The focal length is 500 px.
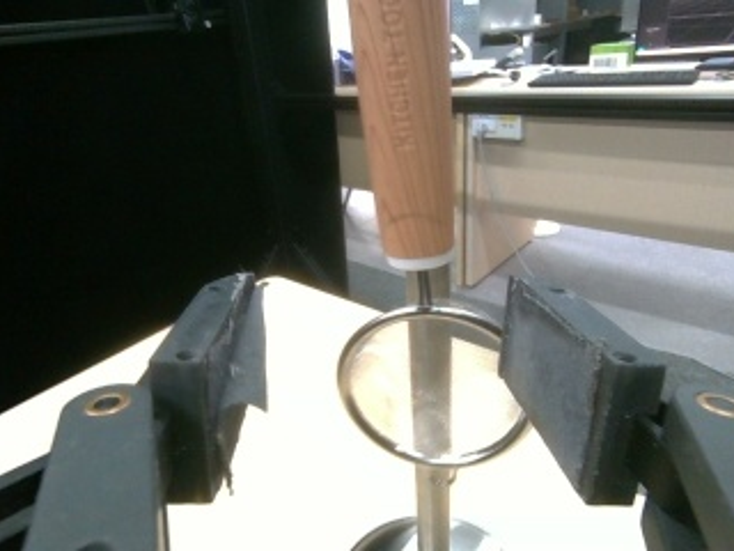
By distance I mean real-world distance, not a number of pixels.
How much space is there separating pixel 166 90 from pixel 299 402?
994 mm

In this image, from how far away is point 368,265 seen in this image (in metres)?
2.352

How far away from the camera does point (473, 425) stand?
192 millimetres

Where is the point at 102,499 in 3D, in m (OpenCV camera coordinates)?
(-0.028, 0.024, 0.050)

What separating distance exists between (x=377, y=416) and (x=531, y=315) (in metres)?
0.114

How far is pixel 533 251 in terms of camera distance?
2.267 meters

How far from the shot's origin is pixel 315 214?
5.042 feet

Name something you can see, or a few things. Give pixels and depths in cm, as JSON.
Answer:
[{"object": "little wooden-handled strainer", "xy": [432, 379], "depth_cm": 19.5}]

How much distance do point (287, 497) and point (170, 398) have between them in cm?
36.4

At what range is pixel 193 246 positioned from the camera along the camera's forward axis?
133.0cm

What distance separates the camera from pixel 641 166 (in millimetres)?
1462

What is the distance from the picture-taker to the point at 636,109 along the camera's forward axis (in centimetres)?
110.1

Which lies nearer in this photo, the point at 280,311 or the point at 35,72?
the point at 280,311

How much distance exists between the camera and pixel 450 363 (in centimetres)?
19.1

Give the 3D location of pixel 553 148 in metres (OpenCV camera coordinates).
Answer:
(0.571, -0.391, 1.569)

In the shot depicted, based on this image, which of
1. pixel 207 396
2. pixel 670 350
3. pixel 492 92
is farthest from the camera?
pixel 670 350

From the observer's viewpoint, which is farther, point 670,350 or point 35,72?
point 670,350

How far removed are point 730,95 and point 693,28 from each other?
0.930m
